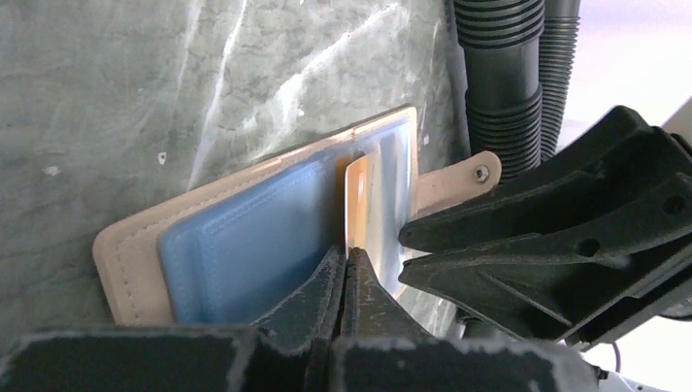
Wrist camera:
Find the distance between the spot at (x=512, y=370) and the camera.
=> Roughly 1.2 inches.
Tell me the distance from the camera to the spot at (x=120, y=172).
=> Approximately 3.6 inches.
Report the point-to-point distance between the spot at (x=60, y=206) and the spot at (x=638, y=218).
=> About 7.0 inches apart.
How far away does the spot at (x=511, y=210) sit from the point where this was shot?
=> The depth is 7.7 inches.
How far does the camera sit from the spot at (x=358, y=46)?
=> That's 6.4 inches.
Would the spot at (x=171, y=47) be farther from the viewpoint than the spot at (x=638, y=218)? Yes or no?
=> no
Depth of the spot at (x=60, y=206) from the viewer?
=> The depth is 3.3 inches.
